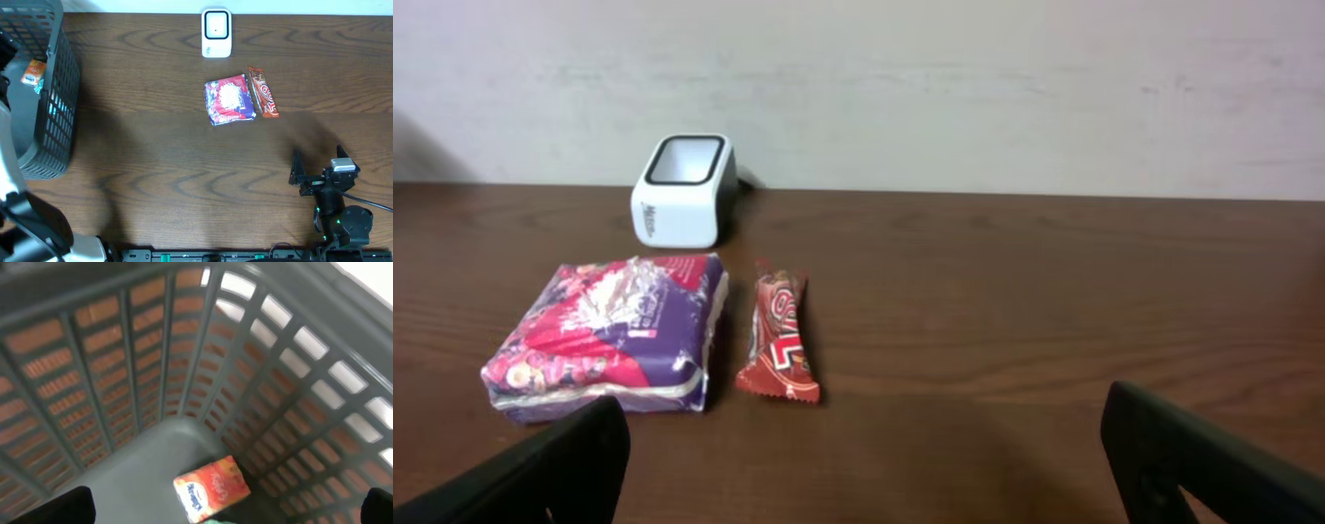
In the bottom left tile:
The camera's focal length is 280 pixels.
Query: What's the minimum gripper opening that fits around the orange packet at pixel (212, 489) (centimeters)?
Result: 5.2 centimeters.
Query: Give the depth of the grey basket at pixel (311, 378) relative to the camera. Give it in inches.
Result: 8.2 inches.
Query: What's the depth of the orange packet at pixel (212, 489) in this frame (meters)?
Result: 0.315 meters.
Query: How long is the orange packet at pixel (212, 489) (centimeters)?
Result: 7.6 centimeters.
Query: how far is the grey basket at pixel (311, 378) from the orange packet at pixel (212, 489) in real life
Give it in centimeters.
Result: 17.4 centimeters.
